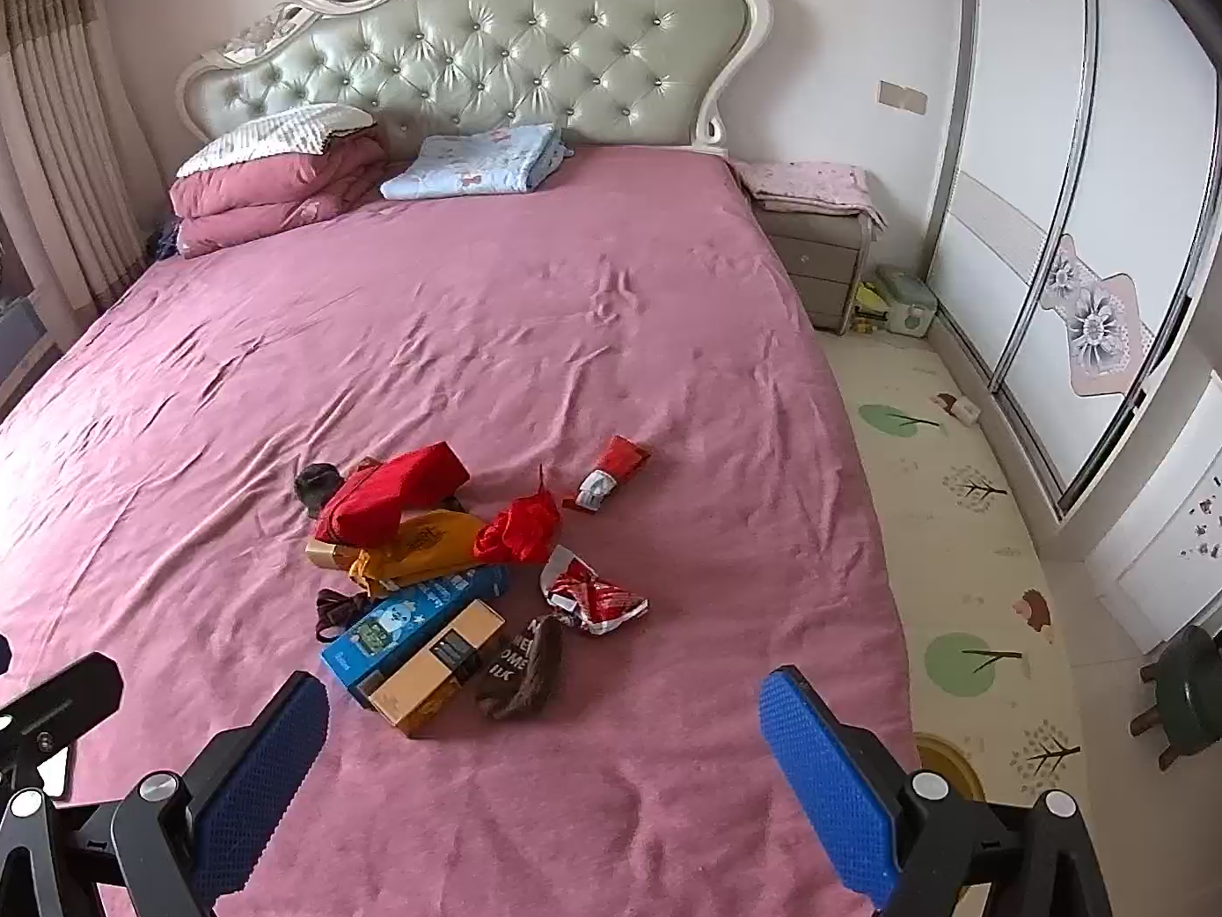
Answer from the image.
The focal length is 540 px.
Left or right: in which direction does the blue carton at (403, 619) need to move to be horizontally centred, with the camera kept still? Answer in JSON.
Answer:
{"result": "right"}
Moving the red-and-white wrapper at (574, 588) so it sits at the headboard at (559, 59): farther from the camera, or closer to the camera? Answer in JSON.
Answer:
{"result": "farther"}
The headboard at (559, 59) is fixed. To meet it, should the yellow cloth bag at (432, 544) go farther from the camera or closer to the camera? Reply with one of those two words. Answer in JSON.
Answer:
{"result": "farther"}
